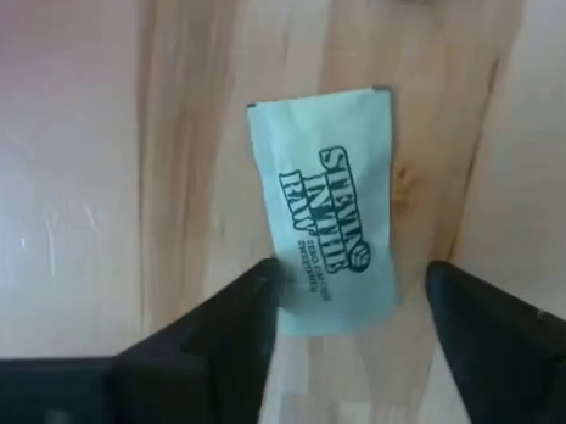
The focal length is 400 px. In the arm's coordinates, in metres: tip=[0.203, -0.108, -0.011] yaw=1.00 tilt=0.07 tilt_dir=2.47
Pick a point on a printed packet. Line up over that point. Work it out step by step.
Printed packet: pixel (323, 223)
Where the gripper would land: (356, 277)
Error right in the image ≈ -0.009 m
Error up in the image ≈ 0.018 m
Image right, in the arm's axes = (cos(yaw), sin(yaw)) = (cos(1.00), sin(1.00)) = (0.540, 0.841)
Image up, in the arm's axes = (-sin(yaw), cos(yaw)) = (-0.841, 0.540)
Move = error right × image right + error up × image up = -0.009 × (0.540, 0.841) + 0.018 × (-0.841, 0.540) = (-0.020, 0.002) m
New position = tip + move = (0.203, -0.108) + (-0.020, 0.002) = (0.183, -0.106) m
Distance to move = √((-0.020)² + 0.002²) = 0.02010 m
Lined up before moving (within 0.02 m)? 0.02010 ≥ 0.02, so no
